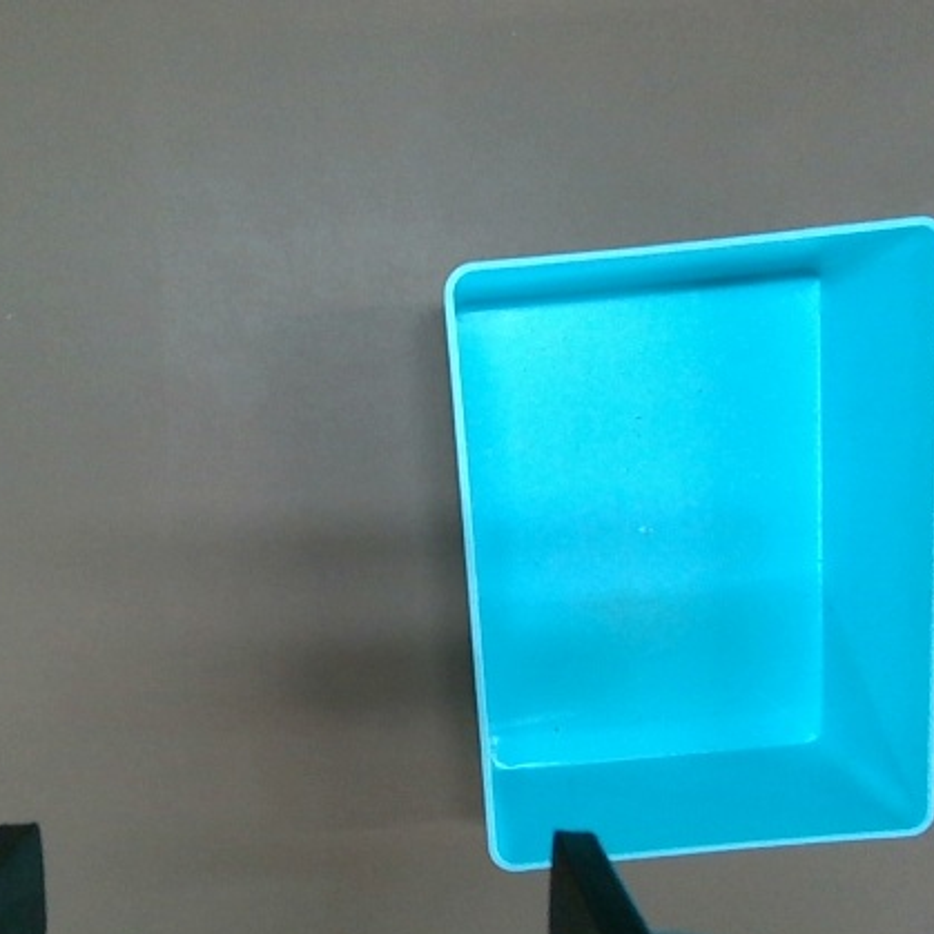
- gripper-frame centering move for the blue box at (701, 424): Right 21.9 centimeters and up 8.7 centimeters.
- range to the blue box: 52.0 centimeters.
